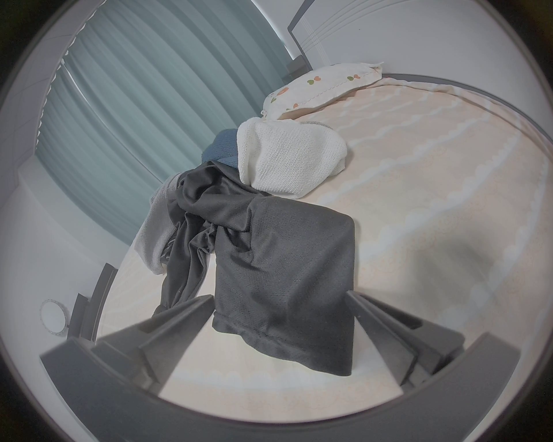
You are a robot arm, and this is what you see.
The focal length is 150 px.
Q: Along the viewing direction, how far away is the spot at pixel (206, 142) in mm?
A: 1211 millimetres
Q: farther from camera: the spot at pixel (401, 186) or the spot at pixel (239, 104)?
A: the spot at pixel (239, 104)
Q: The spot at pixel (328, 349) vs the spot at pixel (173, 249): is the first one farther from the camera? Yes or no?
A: no
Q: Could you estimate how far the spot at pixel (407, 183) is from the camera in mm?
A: 117 millimetres
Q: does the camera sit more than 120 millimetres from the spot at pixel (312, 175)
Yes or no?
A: yes
